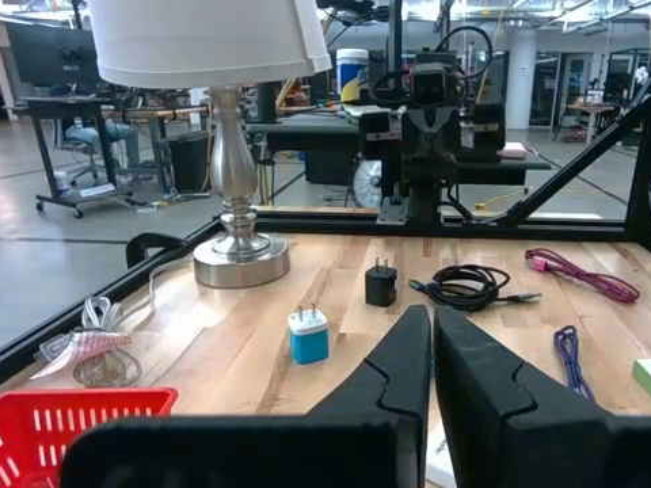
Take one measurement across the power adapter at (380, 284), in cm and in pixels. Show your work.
Physical span ≈ 4.9 cm
Endpoints: (379, 305), (381, 266)
Apparent span = √((381 − 379)² + (305 − 266)²) = 39 px
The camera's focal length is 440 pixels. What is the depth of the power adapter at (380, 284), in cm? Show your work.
Distance = focal length × physical span ÷ apparent span = 440 × 4.9 ÷ 39 = 55.3 cm
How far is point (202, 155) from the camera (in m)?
4.219
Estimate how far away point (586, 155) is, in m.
0.782
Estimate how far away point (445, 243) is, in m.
0.785
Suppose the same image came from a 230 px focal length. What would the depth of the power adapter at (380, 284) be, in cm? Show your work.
Distance = focal length × physical span ÷ apparent span = 230 × 4.9 ÷ 39 = 28.9 cm
